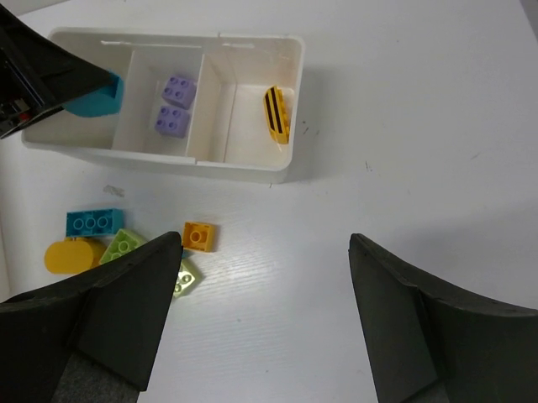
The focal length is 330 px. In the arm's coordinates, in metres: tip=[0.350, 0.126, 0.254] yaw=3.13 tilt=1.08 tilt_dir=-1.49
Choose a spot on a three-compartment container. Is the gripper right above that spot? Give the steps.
Three-compartment container: at (229, 143)
Spot straight below the gripper: (306, 257)
Error right in the picture ~ -0.095 m
Error up in the picture ~ 0.141 m
Picture right, in the arm's axes = (cos(yaw), sin(yaw)) = (cos(3.13), sin(3.13)) = (-1.000, 0.012)
Picture up, in the arm's axes = (-sin(yaw), cos(yaw)) = (-0.012, -1.000)
Move = error right * picture right + error up * picture up = -0.095 * (-1.000, 0.012) + 0.141 * (-0.012, -1.000) = (0.093, -0.142) m
New position = tip + move = (0.350, 0.126) + (0.093, -0.142) = (0.443, -0.016) m
Length of the move = sqrt(0.093**2 + (-0.142)**2) = 0.170 m
Lined up (within 0.02 m)? 0.170 >= 0.02, so no
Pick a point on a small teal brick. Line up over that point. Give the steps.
Small teal brick: at (92, 222)
Spot straight below the gripper: (306, 257)
Error right in the picture ~ -0.261 m
Error up in the picture ~ 0.041 m
Picture right, in the arm's axes = (cos(yaw), sin(yaw)) = (cos(3.13), sin(3.13)) = (-1.000, 0.012)
Picture up, in the arm's axes = (-sin(yaw), cos(yaw)) = (-0.012, -1.000)
Move = error right * picture right + error up * picture up = -0.261 * (-1.000, 0.012) + 0.041 * (-0.012, -1.000) = (0.261, -0.044) m
New position = tip + move = (0.350, 0.126) + (0.261, -0.044) = (0.611, 0.082) m
Length of the move = sqrt(0.261**2 + (-0.044)**2) = 0.265 m
Lined up already (within 0.02 m)? 0.265 >= 0.02, so no
